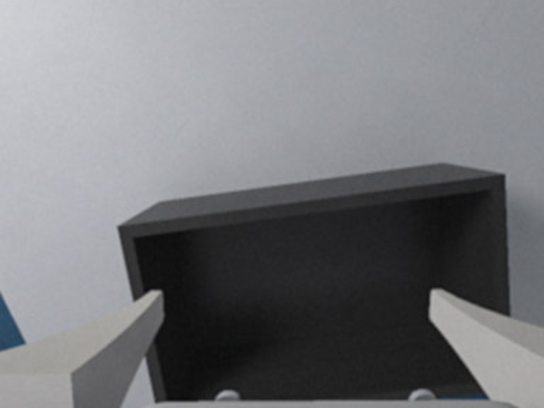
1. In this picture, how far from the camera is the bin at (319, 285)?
approximately 26.5 cm
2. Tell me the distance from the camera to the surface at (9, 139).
approximately 25.2 cm
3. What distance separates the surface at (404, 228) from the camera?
approximately 25.6 cm
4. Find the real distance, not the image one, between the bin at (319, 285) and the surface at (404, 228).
approximately 7.1 cm
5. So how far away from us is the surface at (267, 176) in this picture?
approximately 25.4 cm
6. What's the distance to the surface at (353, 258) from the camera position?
approximately 26.1 cm
